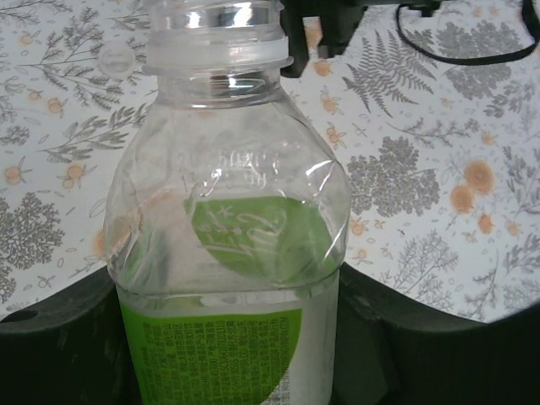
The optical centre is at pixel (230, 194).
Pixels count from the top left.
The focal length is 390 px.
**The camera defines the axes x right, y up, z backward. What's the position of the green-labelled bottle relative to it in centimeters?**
(-0.1, -1.2, -7.8)

